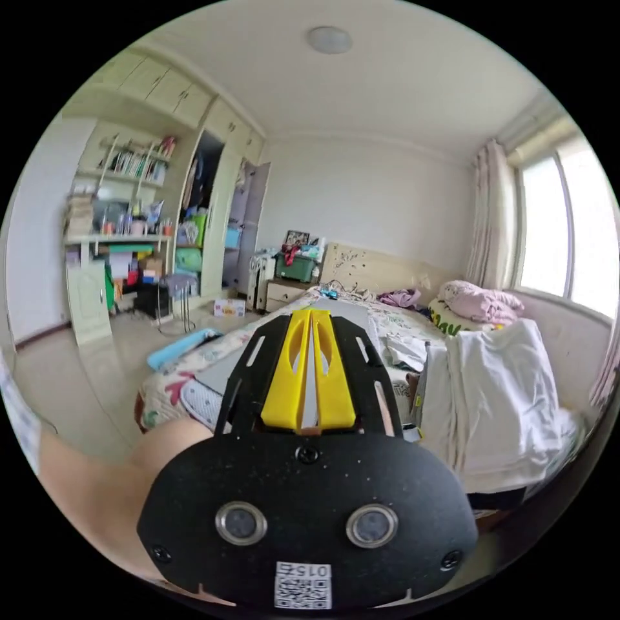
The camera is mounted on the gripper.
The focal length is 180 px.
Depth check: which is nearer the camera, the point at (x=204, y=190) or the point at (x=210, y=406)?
point at (x=210, y=406)
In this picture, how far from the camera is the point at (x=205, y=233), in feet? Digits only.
6.5
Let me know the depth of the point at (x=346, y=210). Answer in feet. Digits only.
7.6
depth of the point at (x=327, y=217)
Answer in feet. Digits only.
7.9
